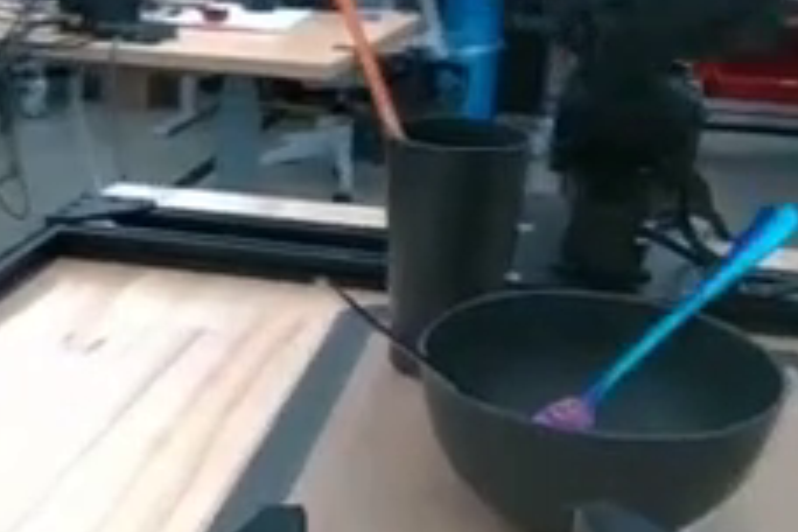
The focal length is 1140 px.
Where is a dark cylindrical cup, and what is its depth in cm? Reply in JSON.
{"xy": [456, 162], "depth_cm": 55.6}
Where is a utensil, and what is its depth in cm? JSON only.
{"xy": [782, 229], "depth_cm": 51.9}
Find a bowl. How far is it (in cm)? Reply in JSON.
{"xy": [519, 344], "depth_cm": 53.2}
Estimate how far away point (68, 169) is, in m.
3.68
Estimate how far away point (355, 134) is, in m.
3.61
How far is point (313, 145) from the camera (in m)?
3.80
